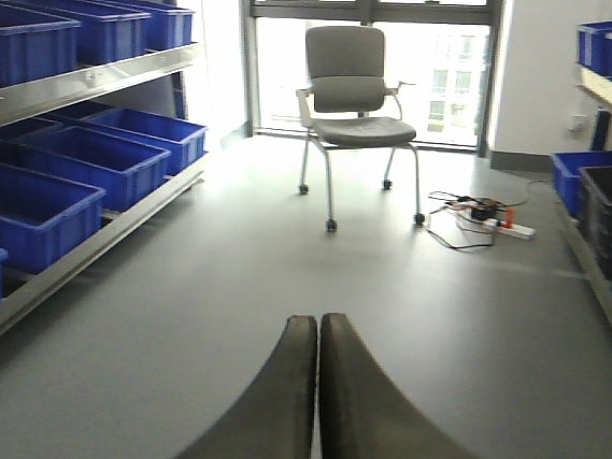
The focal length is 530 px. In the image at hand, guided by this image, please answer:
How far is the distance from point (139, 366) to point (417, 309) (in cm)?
89.6

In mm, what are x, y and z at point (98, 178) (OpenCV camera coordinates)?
(-786, -192, 2031)

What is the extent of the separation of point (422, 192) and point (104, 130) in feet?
5.51

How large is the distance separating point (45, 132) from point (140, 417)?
1.37 metres

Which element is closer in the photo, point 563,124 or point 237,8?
point 563,124

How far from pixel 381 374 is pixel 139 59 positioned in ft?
7.28

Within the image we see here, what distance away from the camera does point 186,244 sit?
235.7 centimetres

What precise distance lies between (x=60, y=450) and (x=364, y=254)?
136.9 centimetres

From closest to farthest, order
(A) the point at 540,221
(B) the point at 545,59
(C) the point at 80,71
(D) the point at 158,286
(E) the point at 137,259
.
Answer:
(C) the point at 80,71 → (D) the point at 158,286 → (E) the point at 137,259 → (A) the point at 540,221 → (B) the point at 545,59

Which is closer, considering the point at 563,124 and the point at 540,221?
the point at 540,221

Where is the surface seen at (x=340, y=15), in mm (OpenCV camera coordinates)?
(240, -1517, 3749)

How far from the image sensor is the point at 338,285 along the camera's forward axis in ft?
6.77

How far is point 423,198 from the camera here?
114.82 inches

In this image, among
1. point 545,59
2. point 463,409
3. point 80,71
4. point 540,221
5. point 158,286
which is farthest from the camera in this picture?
point 545,59

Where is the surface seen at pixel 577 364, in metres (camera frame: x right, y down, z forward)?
(0.747, 0.374, 1.474)

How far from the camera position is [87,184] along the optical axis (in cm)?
204.3

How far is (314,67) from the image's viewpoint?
2.73 meters

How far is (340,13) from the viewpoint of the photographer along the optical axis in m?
3.75

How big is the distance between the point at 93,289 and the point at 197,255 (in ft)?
1.44

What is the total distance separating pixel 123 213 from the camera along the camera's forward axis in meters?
2.07

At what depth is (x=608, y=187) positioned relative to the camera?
6.074 feet

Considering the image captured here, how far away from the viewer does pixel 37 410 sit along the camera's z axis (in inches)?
56.86

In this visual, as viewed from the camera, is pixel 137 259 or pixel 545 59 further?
pixel 545 59
